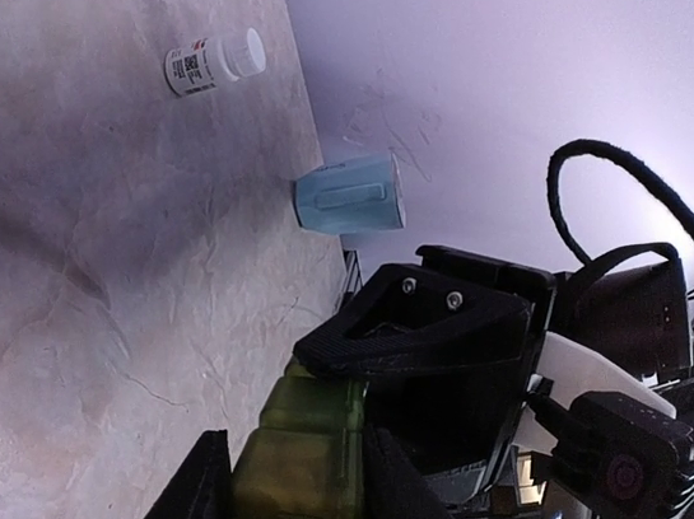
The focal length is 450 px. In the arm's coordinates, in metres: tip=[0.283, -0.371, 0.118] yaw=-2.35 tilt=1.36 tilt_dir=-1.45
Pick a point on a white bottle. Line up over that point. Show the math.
White bottle: pixel (213, 62)
Going straight down, the gripper lands at: (294, 448)
Gap right in the picture: about 0.068 m, ignoring height (the point only appears left of the landing spot because of the viewpoint)
Gap up in the picture: about 0.203 m
Picture right, in the arm's axes = (cos(yaw), sin(yaw)) = (cos(-2.35), sin(-2.35)) = (-0.703, -0.711)
Picture up, in the arm's axes = (-sin(yaw), cos(yaw)) = (0.711, -0.703)
Move = gap right * picture right + gap up * picture up = 0.068 * (-0.703, -0.711) + 0.203 * (0.711, -0.703) = (0.097, -0.191) m
Target = tip + move = (0.283, -0.371) + (0.097, -0.191) = (0.380, -0.562) m
Distance to move = sqrt(0.097^2 + (-0.191)^2) = 0.214 m
Already lined up (within 0.02 m)? 0.214 >= 0.02, so no
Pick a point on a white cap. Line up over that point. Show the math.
White cap: pixel (243, 47)
Going straight down, the gripper lands at: (294, 448)
Gap right in the picture: about 0.066 m, ignoring height (the point only appears left of the landing spot because of the viewpoint)
Gap up in the picture: about 0.207 m
Picture right, in the arm's axes = (cos(yaw), sin(yaw)) = (cos(-2.35), sin(-2.35)) = (-0.703, -0.711)
Picture up, in the arm's axes = (-sin(yaw), cos(yaw)) = (0.711, -0.703)
Move = gap right * picture right + gap up * picture up = 0.066 * (-0.703, -0.711) + 0.207 * (0.711, -0.703) = (0.101, -0.192) m
Target = tip + move = (0.283, -0.371) + (0.101, -0.192) = (0.384, -0.563) m
Distance to move = sqrt(0.101^2 + (-0.192)^2) = 0.217 m
Already lined up (within 0.02 m)? 0.217 >= 0.02, so no
